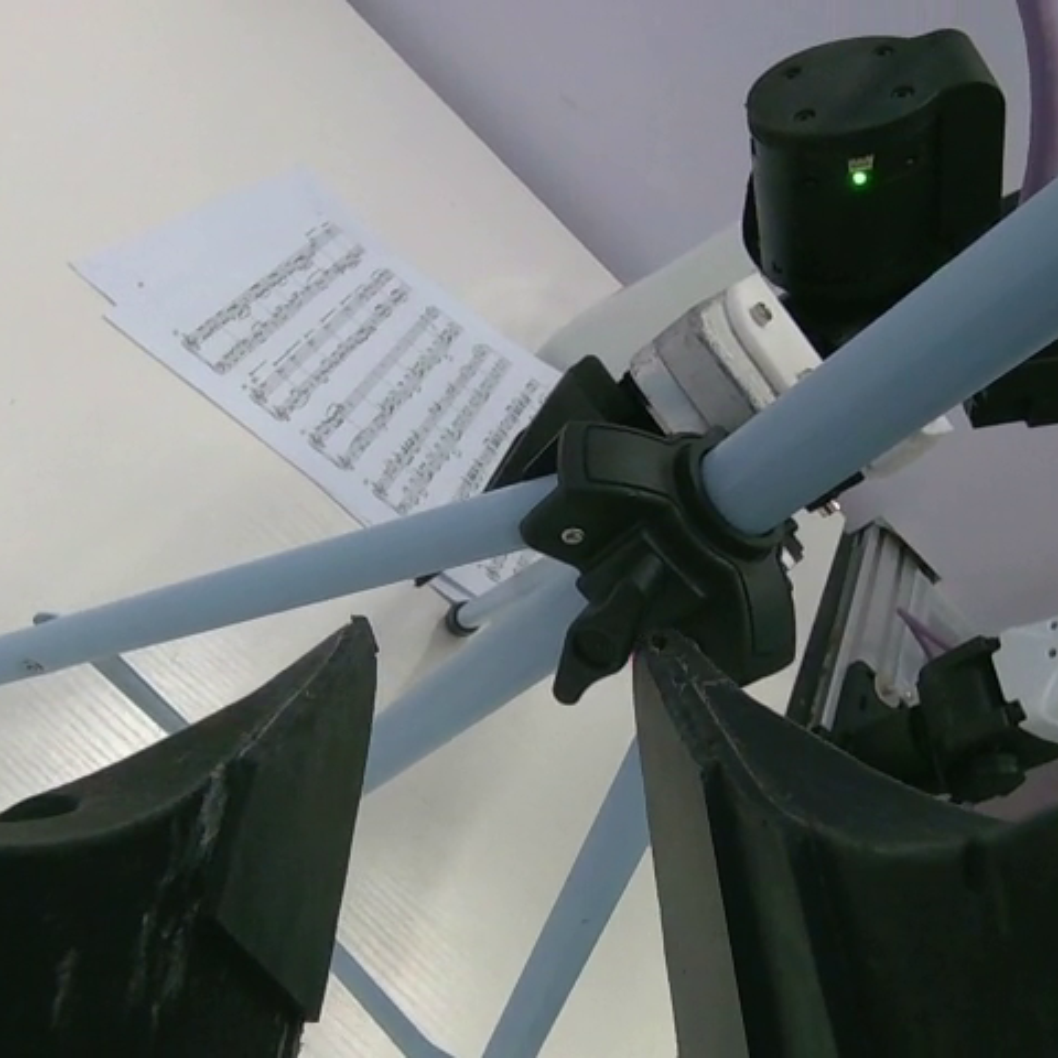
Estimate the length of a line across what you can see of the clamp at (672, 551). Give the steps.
True span: about 4.3 cm
Edges: (564, 564), (783, 539)
Span in the image = sqrt((783 - 564)^2 + (564 - 539)^2) = 220 px
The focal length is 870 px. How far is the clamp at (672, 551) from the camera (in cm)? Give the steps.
Distance from the camera = focal length * true span / span in the image = 870 * 4.3 / 220 = 17.0 cm
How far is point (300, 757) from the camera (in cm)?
10.2
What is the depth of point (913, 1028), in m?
0.05
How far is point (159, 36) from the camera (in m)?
0.59
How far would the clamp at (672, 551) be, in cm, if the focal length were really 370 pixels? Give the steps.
Distance from the camera = focal length * true span / span in the image = 370 * 4.3 / 220 = 7.2 cm
